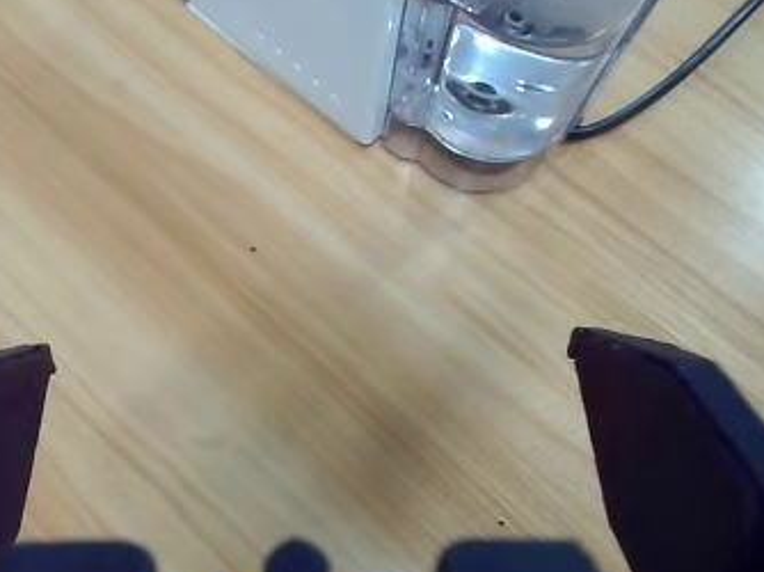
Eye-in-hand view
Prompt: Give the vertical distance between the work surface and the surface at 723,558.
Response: About 19.9 centimeters.

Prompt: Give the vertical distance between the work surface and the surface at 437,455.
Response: About 0.0 centimeters.

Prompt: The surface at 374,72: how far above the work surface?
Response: About 5.0 centimeters.

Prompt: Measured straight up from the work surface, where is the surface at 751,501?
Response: About 20.5 centimeters.

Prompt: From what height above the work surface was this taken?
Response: About 28.1 centimeters.

